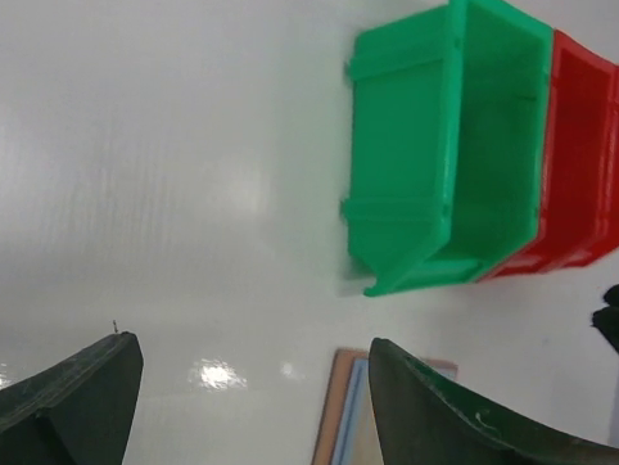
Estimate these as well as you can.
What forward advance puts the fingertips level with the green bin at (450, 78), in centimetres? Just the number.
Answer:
17.8
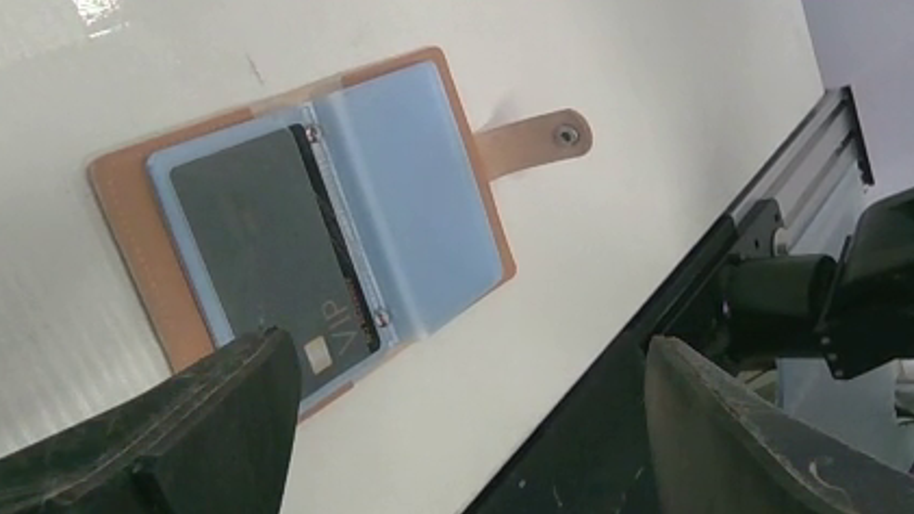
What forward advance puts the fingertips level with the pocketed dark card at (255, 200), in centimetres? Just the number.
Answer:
10.3
